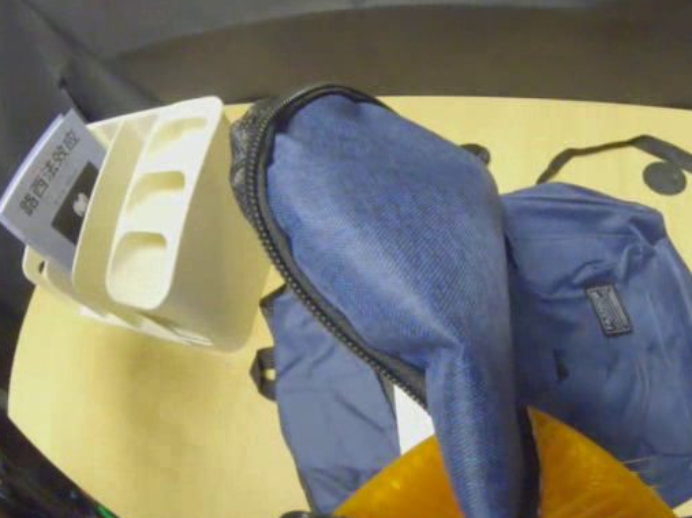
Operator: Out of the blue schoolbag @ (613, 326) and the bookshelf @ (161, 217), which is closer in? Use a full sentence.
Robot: The nearer to the camera, of the blue schoolbag @ (613, 326) and the bookshelf @ (161, 217), is the blue schoolbag.
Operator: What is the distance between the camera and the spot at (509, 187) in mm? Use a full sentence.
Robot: The range from the camera to the spot at (509, 187) is 493mm.
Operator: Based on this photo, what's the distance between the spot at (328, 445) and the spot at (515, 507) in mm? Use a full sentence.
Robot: A straight line from the spot at (328, 445) to the spot at (515, 507) would be 318mm long.
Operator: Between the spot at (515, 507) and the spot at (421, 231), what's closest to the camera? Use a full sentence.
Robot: From the camera's viewpoint, the closer of the spot at (515, 507) and the spot at (421, 231) is the spot at (515, 507).
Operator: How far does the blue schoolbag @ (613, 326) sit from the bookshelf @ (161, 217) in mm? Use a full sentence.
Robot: A string stretched from the bookshelf @ (161, 217) to the blue schoolbag @ (613, 326) would measure 449mm.
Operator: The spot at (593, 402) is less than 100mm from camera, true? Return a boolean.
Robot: false
